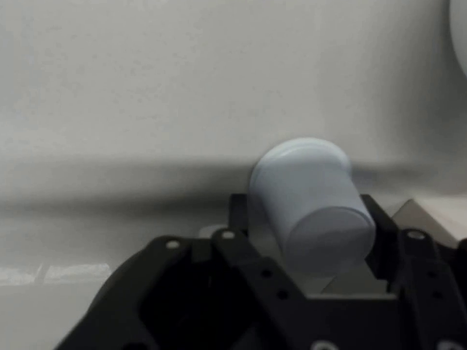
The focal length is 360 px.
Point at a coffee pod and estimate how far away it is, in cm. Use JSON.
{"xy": [313, 207], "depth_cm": 13.7}
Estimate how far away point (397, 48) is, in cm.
15.0
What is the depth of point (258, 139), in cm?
16.1
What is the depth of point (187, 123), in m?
0.15
